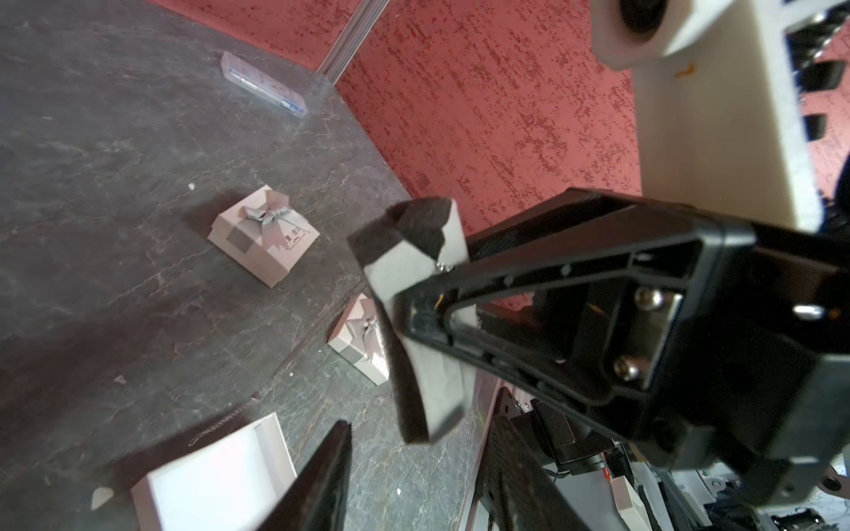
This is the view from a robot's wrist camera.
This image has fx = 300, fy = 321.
the small gift box seen at (261, 231) side relative to gripper (left/right): left
forward distance from the gripper tips along the gripper's pointing direction to the small gift box seen at (261, 231): 20.4 centimetres
